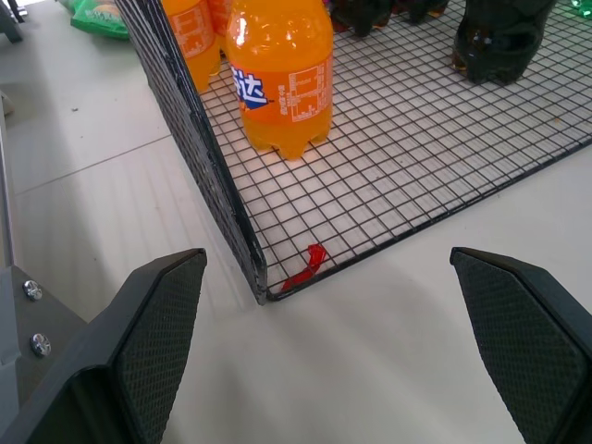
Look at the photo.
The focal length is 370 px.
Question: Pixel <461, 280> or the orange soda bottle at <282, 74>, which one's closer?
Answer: pixel <461, 280>

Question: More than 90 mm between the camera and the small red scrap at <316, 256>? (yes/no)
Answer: yes

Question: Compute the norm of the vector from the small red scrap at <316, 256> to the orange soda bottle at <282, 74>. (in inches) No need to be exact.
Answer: 4 in or so.

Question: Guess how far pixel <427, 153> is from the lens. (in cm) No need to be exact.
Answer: That's 24 cm.

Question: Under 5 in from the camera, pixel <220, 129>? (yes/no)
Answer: no

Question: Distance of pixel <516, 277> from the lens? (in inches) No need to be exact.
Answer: Maybe 3 in.

